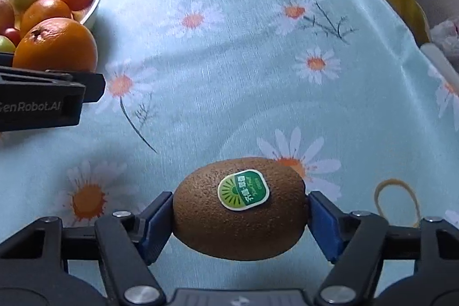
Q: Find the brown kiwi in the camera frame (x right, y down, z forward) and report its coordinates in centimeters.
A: 0.0, 3.3, 12.1
